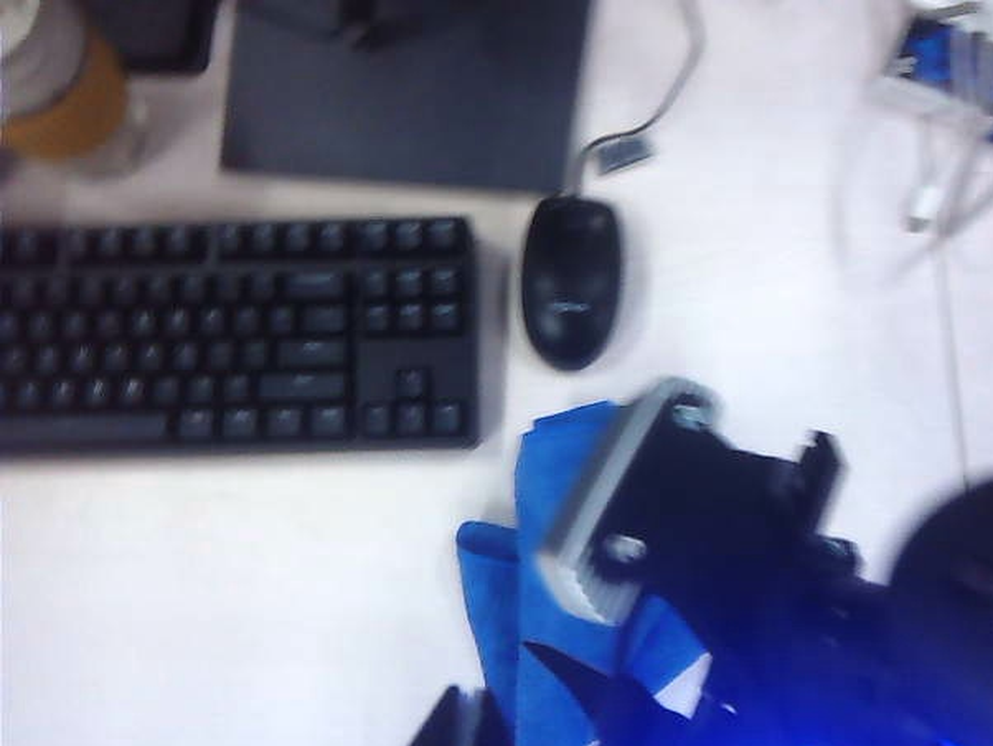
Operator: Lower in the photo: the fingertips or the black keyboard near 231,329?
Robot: the fingertips
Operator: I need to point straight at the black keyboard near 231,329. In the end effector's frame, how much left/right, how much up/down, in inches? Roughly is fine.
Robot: left by 7 / down by 4
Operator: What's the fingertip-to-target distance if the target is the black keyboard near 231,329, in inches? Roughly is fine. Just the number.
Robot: 15
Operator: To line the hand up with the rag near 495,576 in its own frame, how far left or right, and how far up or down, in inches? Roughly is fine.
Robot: left by 1 / down by 8
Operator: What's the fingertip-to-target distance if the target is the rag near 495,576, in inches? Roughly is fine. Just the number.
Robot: 12
